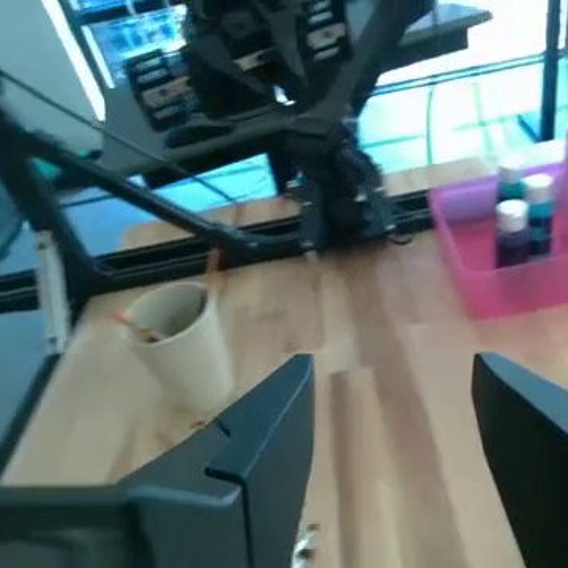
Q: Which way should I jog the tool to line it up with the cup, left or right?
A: left
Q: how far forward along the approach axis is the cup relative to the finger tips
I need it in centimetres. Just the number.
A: 29.5
